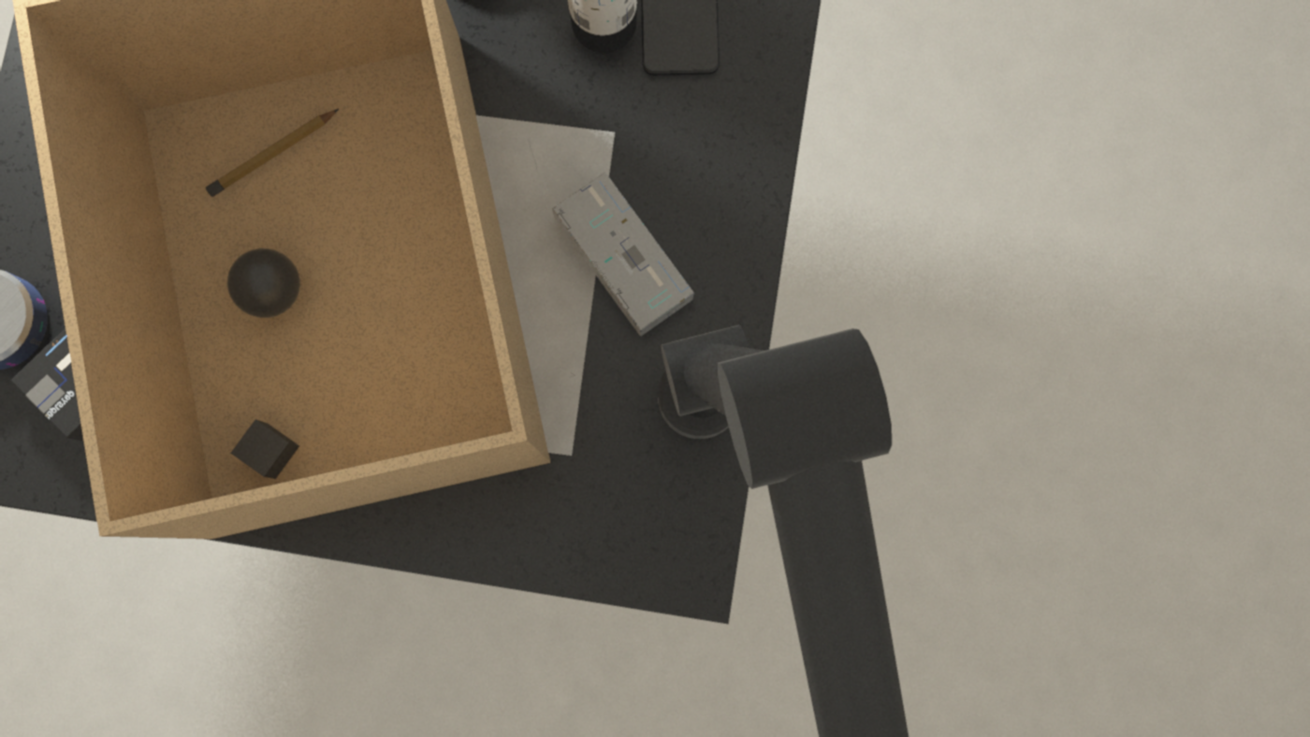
<question>Estimate depth: the ball at (263, 282). Measure in cm. Just the number.</question>
<answer>104.5</answer>
<question>Can you tell if the surface at (1142, 626) is closer to the camera than the block at (265, 449)? (yes/no)</question>
<answer>no</answer>
<question>In terms of distance to the camera, which is greater: the surface at (1259, 545) or the pencil at (269, 153)?</question>
<answer>surface at (1259, 545)</answer>
<question>How much farther into the scene does the surface at (551, 652) lie than the box at (622, 253), in cm? Just the number.</question>
<answer>73.5</answer>
